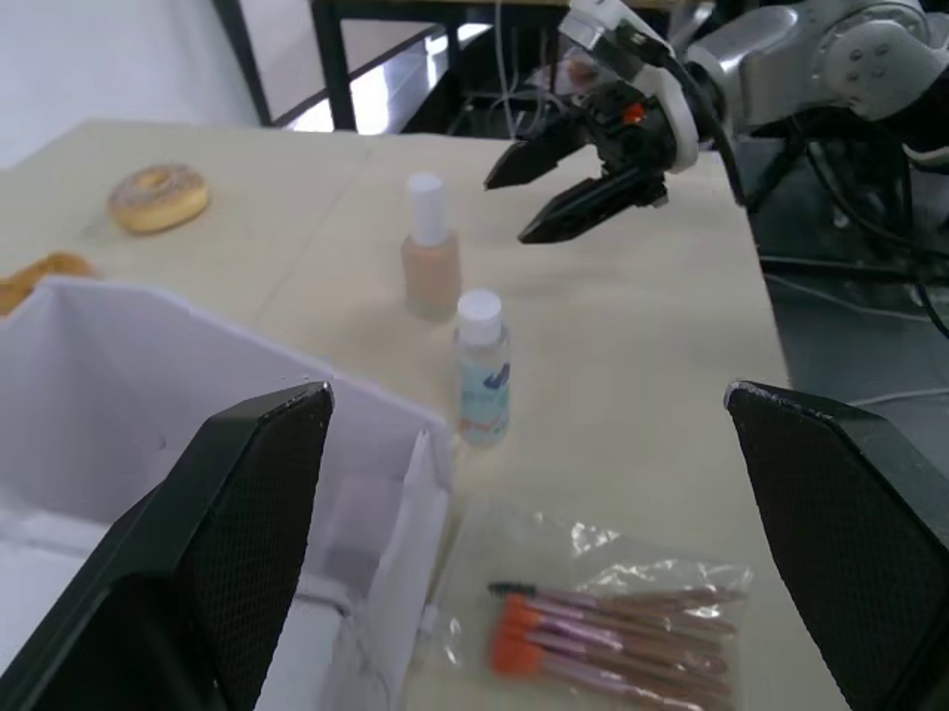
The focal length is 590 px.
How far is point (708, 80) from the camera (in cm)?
34.3
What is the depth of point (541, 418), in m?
0.371
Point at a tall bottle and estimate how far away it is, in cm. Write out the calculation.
Pixel: (482, 341)
Endpoints: (459, 368), (508, 367)
Size in the image = sqrt((508 - 459)**2 + (368 - 367)**2) = 49 px
Actual size ~ 2.7 cm
Distance = focal length * actual size / size in the image = 590 * 2.7 / 49 = 32.5 cm
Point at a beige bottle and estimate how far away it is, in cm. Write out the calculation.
Pixel: (430, 251)
Endpoints: (424, 173), (435, 321)
Size in the image = sqrt((435 - 424)**2 + (321 - 173)**2) = 148 px
Actual size ~ 10.9 cm
Distance = focal length * actual size / size in the image = 590 * 10.9 / 148 = 43.5 cm
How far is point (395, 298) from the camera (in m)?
0.462
